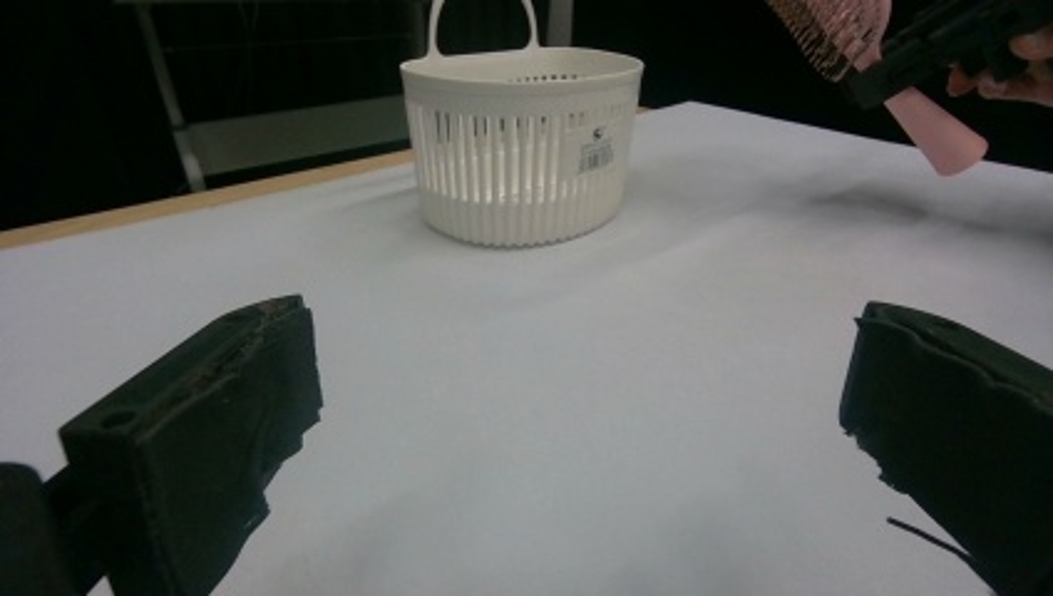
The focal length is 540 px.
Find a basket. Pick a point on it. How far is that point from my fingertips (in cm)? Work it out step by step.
Where the fingertips would meet: pixel (572, 334), depth ≈ 11.4 cm
Basket: pixel (522, 142), depth ≈ 30.4 cm
Ahead = object depth - fingertip depth = 30.4 - 11.4 = 19.0 cm
Right of the fingertips ≈ -1.2 cm
Down from the fingertips ≈ -9.5 cm
Straight-line distance = √(ahead² + right² + down²) = √(19.0² + (-1.2)² + (-9.5)²) = 21.3 cm
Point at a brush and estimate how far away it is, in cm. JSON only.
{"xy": [867, 48], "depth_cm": 32.9}
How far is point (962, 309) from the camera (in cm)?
29.1
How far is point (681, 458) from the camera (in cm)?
20.0
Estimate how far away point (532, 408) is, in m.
0.221
